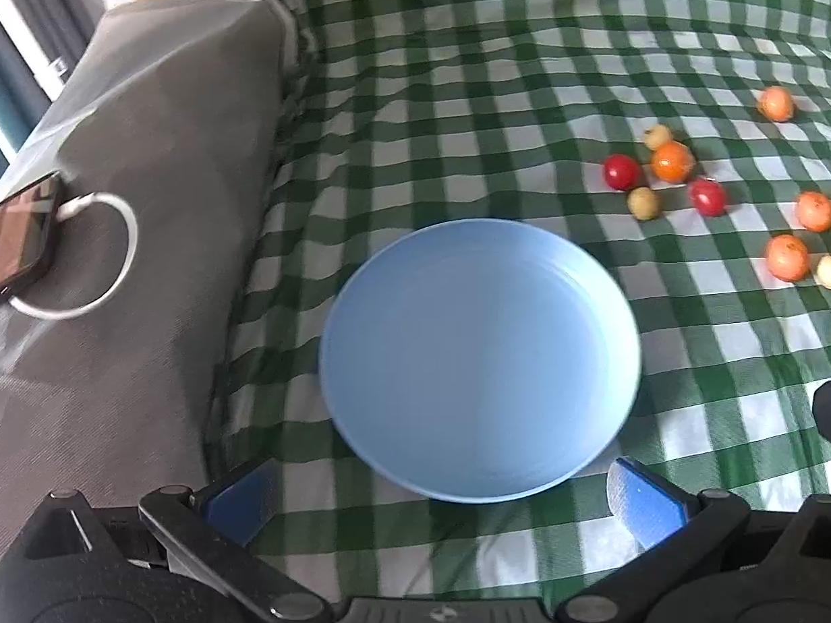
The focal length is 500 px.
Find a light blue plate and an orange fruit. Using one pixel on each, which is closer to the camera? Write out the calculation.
Light blue plate: pixel (481, 353), depth ≈ 31.2 cm
Orange fruit: pixel (672, 161), depth ≈ 36.4 cm
Compare the depths: 31.2 < 36.4
Closer: light blue plate
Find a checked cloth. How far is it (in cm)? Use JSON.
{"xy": [489, 42], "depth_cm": 48.5}
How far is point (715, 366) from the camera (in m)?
0.294
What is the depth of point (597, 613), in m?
0.059
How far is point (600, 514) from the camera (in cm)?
26.2
